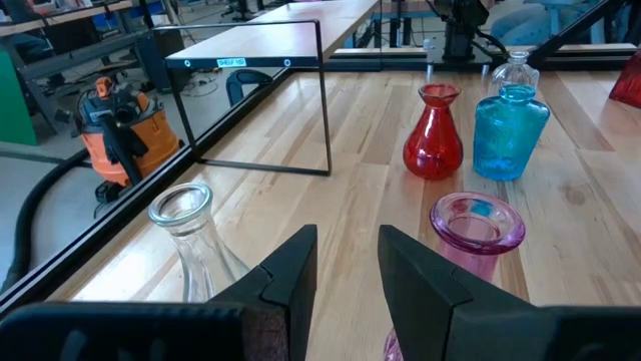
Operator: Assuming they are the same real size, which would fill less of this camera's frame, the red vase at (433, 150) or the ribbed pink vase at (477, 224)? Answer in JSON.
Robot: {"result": "the red vase"}
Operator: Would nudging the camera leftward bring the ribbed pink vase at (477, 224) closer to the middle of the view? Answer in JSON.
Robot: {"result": "no"}
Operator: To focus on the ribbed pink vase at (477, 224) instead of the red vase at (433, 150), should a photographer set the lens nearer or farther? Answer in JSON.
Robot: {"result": "nearer"}
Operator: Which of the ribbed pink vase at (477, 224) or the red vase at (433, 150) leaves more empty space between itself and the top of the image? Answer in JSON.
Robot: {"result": "the ribbed pink vase"}
